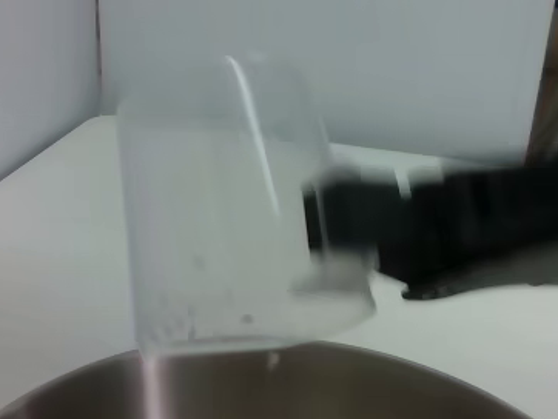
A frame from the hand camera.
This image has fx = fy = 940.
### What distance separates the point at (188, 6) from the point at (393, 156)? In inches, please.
That's roughly 8.9 inches.

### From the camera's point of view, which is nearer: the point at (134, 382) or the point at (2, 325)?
The point at (134, 382), I think.

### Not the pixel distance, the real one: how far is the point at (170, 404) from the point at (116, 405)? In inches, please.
Around 0.9 inches, point to point.

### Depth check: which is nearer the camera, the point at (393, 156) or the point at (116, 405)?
The point at (116, 405), by the look of it.

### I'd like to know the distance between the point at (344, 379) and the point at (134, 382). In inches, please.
Roughly 3.2 inches.

